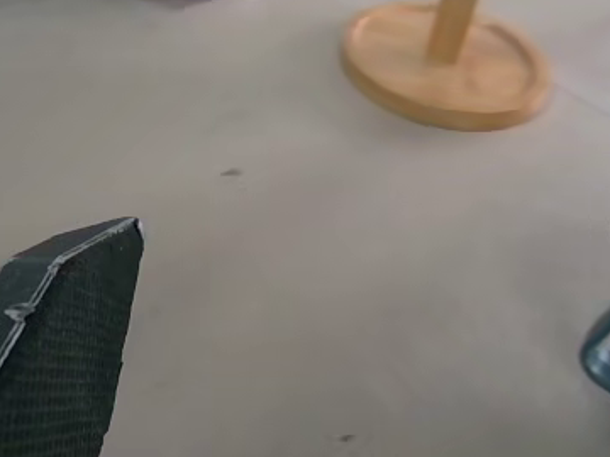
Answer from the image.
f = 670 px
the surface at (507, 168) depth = 325 millimeters
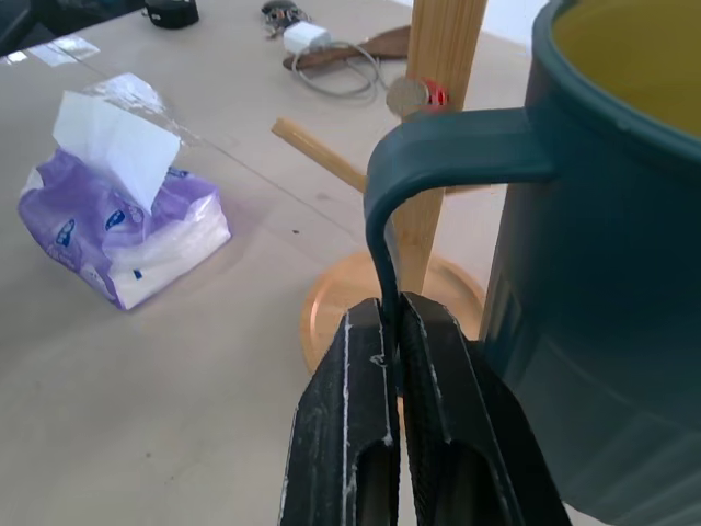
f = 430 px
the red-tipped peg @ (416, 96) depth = 150 millimeters
